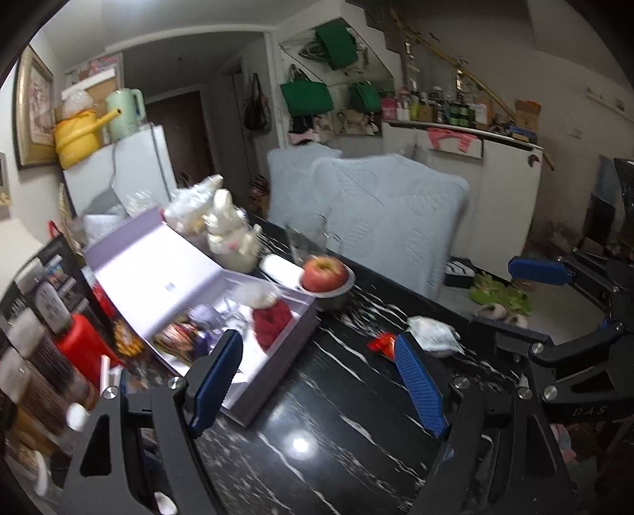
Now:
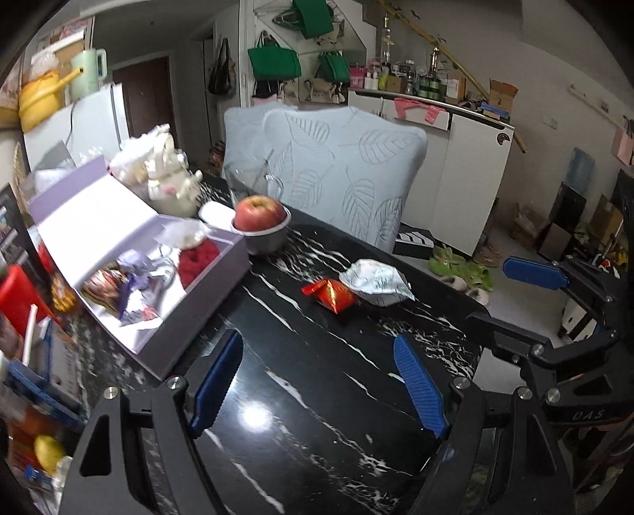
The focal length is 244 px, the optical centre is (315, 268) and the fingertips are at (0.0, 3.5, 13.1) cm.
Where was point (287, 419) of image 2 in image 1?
[359, 454]
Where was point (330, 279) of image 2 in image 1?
[391, 335]
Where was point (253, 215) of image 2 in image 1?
[321, 278]
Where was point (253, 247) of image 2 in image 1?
[320, 305]
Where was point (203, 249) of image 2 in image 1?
[277, 310]
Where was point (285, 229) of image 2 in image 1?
[349, 289]
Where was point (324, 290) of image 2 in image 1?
[388, 346]
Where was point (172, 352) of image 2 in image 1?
[255, 402]
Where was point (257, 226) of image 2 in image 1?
[325, 288]
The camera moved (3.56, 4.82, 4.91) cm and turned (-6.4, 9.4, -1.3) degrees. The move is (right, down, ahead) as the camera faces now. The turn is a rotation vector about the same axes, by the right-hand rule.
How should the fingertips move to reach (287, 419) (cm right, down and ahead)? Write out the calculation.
Match in image 1: (359, 454)
Lens distortion: too large to triangulate
Depth ≈ 20.3 cm
Right of the camera ≈ -2.7 cm
Down from the camera ≈ 14.7 cm
Offset = (right, down, depth) - fingertips = (-2.7, 14.7, 20.3) - (0.0, 3.5, 13.1) = (-2.7, 11.2, 7.2) cm
Would the fingertips close on that exact spot? no
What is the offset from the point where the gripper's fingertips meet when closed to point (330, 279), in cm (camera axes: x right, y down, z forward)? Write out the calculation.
Match in image 1: (391, 335)
Lens distortion: too large to triangulate
Depth ≈ 30.4 cm
Right of the camera = (x - centre x) * depth / focal length = (330 - 315) * 30.4 / 244 = 1.9 cm
Down from the camera = (y - centre y) * depth / focal length = (279 - 268) * 30.4 / 244 = 1.4 cm
Offset = (right, down, depth) - fingertips = (1.9, 1.4, 30.4) - (0.0, 3.5, 13.1) = (1.9, -2.1, 17.3) cm
Would the fingertips close on that exact spot? no
